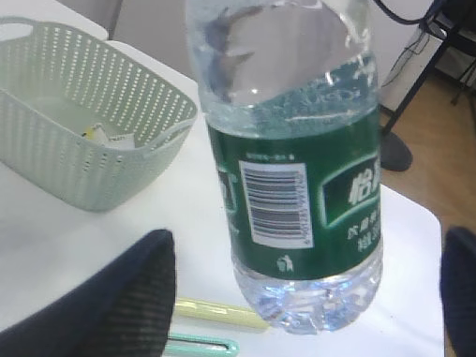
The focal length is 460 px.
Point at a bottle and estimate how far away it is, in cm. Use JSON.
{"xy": [279, 37], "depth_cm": 15.0}
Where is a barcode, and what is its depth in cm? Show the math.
Location: (275, 187)
Endpoints: (248, 207), (308, 201)
Size in pixels = √((308 − 248)² + (207 − 201)²) = 60 px
True size ≈ 2.3 cm
Depth = focal length × true size ÷ size in pixels = 460 × 2.3 ÷ 60 = 17.6 cm
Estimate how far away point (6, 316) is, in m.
0.339
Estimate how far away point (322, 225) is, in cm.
16.8
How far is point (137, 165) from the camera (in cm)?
42.1
